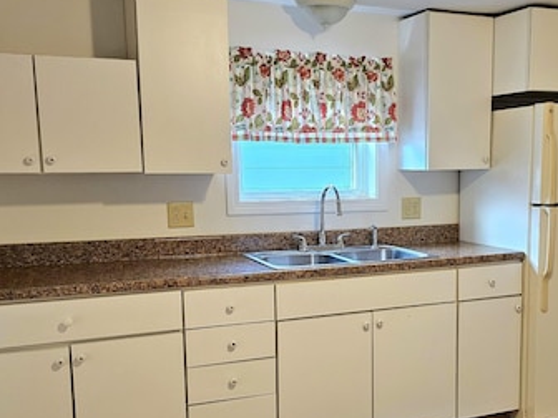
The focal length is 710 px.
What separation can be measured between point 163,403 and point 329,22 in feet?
5.99

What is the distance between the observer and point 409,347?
10.2ft

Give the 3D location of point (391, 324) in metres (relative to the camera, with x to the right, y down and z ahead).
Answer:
(0.50, 0.51, 3.08)

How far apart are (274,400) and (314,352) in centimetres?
26

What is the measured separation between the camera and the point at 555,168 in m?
3.13

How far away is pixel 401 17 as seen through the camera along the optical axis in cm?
362

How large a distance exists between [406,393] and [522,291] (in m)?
0.78

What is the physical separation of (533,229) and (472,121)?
0.63 m

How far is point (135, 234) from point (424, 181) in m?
1.52

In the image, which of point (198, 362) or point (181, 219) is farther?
point (181, 219)

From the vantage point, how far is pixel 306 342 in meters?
2.95

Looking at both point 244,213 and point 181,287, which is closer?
point 181,287

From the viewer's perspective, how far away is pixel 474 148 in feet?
11.4

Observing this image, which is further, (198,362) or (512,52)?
(512,52)

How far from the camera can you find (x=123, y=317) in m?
2.68

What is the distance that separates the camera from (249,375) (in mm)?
2872

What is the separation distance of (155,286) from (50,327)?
1.27 feet

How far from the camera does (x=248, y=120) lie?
11.1ft

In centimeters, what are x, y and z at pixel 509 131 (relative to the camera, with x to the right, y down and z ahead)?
(113, -38, 340)

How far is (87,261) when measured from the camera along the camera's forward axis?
317 cm

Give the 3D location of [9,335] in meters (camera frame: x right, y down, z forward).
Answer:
(-0.93, 0.45, 2.55)
